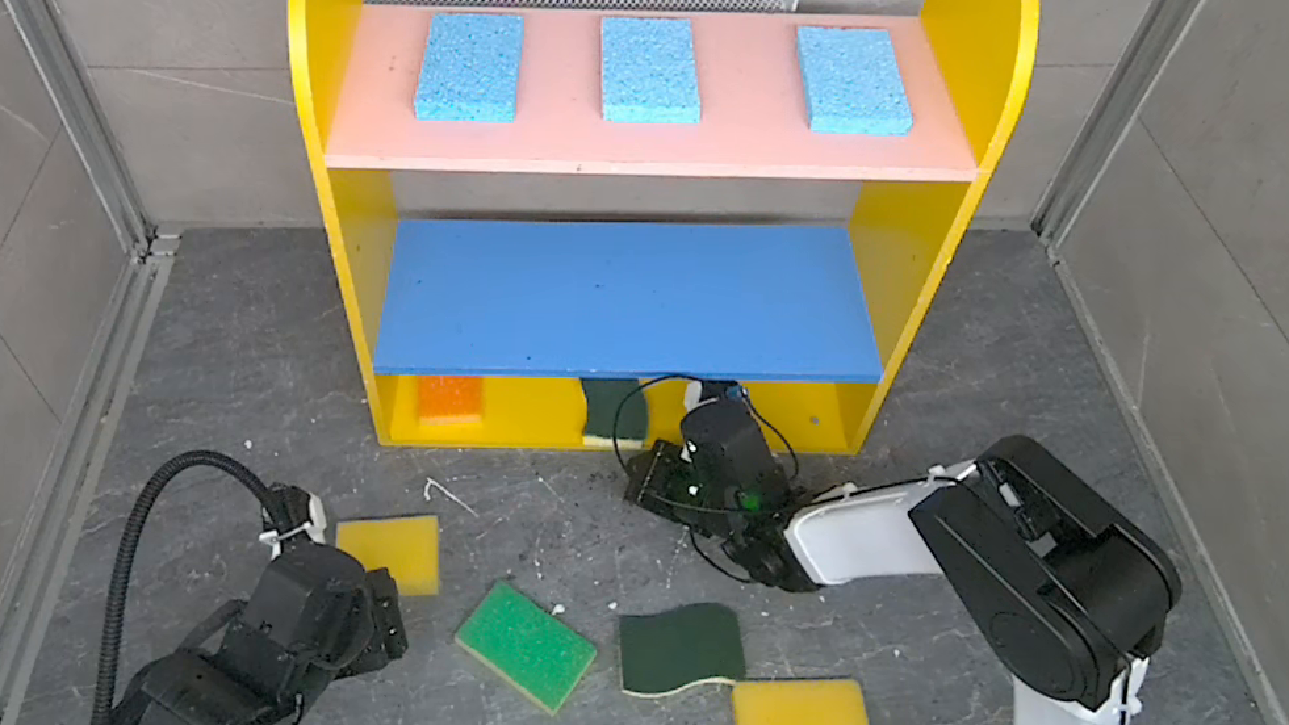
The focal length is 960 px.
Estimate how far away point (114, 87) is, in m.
1.107
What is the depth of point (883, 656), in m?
0.888
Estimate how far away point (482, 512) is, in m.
0.978
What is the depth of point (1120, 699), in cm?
55.2
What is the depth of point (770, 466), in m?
0.793
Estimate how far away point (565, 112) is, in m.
0.745
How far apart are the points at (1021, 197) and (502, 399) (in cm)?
73.9
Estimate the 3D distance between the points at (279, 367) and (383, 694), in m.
0.398
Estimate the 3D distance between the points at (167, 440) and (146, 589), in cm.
16.8
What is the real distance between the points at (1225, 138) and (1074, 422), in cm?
32.7
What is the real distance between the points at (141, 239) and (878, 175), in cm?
94.0
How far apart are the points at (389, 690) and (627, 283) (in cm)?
44.9
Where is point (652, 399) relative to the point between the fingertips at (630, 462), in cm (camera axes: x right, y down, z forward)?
2.9, -6.1, 5.1
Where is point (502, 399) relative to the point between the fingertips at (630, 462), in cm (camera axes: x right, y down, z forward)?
-13.5, -6.1, 4.5
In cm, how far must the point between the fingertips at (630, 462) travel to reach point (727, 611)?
17.6
